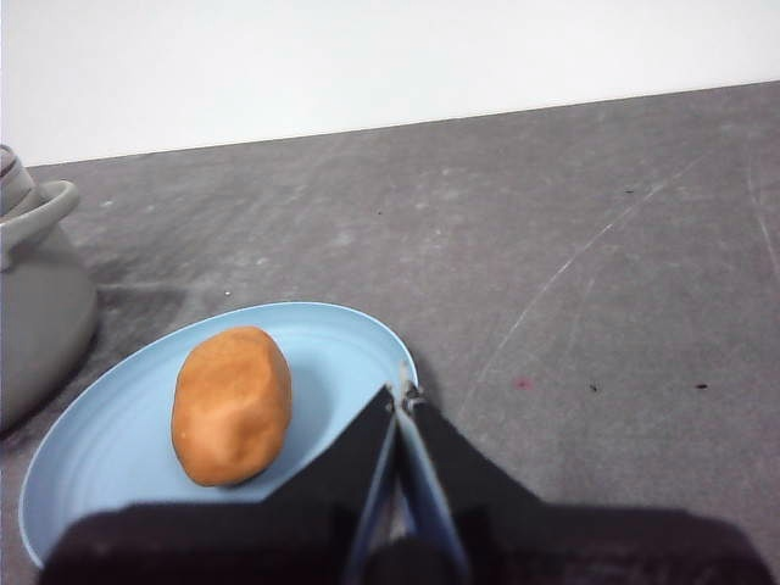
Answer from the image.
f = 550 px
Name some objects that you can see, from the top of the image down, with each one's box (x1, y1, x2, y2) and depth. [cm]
- gray pot: [0, 147, 96, 430]; 33.4 cm
- light blue plate: [20, 302, 417, 567]; 30.3 cm
- orange potato: [172, 327, 291, 486]; 24.5 cm

